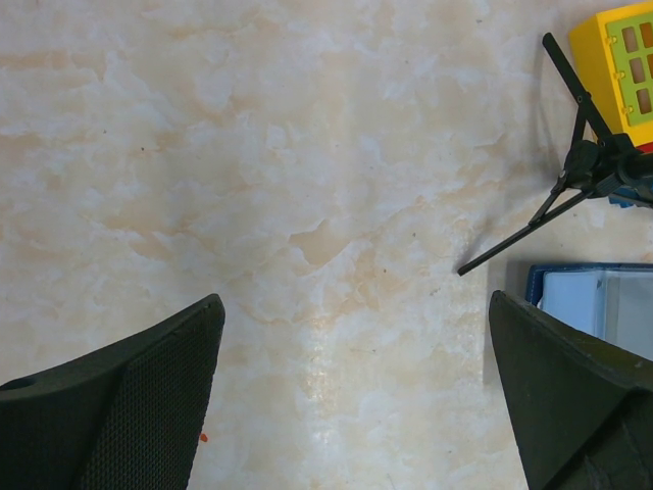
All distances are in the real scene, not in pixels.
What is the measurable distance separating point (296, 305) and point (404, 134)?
14.5cm

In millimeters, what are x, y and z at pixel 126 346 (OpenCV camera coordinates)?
(-44, 22, 100)

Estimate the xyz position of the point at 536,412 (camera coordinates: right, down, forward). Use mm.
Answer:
(52, 42, 105)

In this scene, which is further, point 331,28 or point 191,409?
point 331,28

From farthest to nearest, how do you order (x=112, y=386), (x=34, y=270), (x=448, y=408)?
(x=448, y=408) > (x=34, y=270) > (x=112, y=386)

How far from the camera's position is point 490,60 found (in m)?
0.32

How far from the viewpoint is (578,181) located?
272 millimetres

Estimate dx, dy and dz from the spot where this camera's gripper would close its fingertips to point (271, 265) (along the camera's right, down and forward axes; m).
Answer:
(-0.049, -0.005, 0.162)

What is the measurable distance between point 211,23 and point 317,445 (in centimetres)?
30.3

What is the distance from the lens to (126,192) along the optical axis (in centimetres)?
30.2

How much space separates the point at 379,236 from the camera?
0.32 m

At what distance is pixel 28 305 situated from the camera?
0.30 m

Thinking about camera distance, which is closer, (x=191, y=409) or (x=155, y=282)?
(x=191, y=409)

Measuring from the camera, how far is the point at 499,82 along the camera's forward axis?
31.7cm

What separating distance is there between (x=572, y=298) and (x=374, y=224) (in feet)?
0.51

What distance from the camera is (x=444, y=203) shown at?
318 mm

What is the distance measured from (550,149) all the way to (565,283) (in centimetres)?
10.2

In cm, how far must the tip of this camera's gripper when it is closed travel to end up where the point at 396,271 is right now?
17.3

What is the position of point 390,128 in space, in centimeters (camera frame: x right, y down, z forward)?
(4.6, -8.4, 31.3)

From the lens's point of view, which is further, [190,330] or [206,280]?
[206,280]

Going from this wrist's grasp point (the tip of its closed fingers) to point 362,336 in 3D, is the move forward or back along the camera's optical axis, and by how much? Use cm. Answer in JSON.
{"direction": "forward", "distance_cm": 16.9}

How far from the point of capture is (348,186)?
31.3 centimetres

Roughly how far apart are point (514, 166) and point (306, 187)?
15.6cm

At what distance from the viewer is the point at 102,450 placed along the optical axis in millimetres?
81

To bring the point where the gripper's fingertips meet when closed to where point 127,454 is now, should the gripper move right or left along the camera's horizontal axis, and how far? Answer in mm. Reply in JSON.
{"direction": "left", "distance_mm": 50}

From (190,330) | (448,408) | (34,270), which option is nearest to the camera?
(190,330)

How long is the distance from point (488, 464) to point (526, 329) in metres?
0.27
